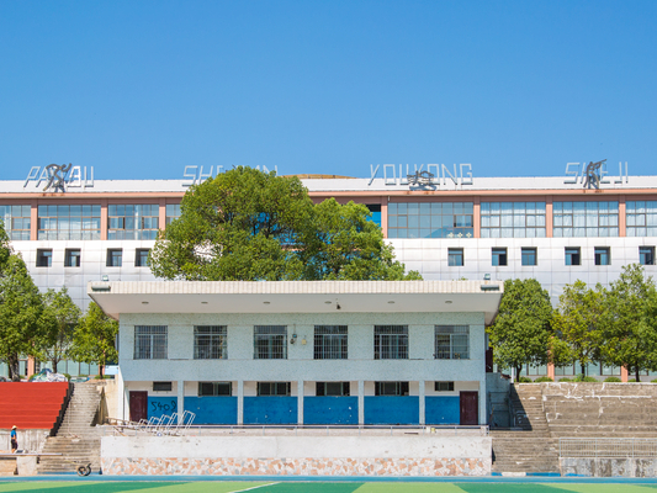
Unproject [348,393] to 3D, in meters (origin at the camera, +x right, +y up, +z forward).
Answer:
(1.00, -7.52, 47.88)

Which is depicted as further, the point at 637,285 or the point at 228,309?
the point at 637,285

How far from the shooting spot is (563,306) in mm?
79155

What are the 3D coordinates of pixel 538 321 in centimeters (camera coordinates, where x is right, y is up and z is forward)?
(1680, -602, 7609)

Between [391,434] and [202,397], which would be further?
[202,397]

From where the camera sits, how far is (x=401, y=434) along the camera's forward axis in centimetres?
3794

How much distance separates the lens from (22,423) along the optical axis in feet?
150

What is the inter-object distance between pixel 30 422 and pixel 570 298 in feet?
157

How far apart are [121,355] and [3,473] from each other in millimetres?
10592

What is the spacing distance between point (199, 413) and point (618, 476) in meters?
21.4

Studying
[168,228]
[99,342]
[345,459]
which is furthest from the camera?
[99,342]

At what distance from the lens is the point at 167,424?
45.9m

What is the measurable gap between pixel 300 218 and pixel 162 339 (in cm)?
1513

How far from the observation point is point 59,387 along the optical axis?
50367 millimetres

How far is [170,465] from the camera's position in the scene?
3751 centimetres

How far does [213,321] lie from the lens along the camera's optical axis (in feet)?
156

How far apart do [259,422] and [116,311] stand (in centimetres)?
916

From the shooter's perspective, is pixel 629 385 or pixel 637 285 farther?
pixel 637 285

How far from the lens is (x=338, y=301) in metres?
45.8

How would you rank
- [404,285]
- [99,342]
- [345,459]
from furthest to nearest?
[99,342], [404,285], [345,459]

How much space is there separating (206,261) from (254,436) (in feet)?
75.0

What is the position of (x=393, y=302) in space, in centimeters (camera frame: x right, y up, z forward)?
(313, -272, 4549)

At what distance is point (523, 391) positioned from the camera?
2034 inches
